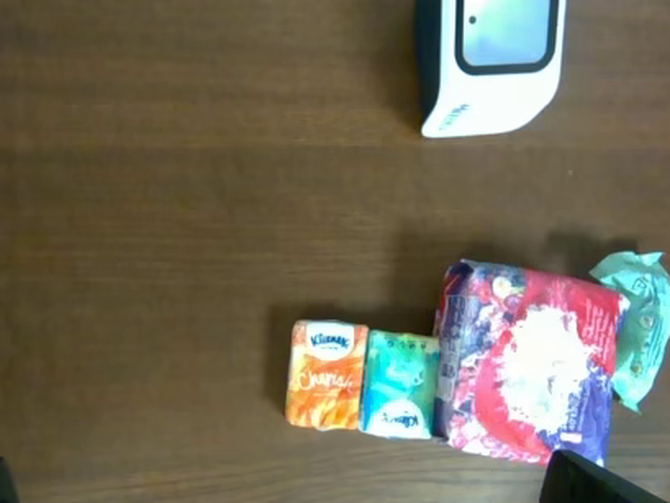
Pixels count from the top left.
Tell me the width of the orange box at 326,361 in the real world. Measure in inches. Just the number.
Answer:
2.0
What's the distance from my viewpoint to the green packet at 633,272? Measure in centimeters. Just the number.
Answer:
38.9
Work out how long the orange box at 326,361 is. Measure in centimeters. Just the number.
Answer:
7.6
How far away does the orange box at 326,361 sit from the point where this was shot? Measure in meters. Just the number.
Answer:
0.381
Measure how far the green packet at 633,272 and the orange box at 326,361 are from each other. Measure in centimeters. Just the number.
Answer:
23.6
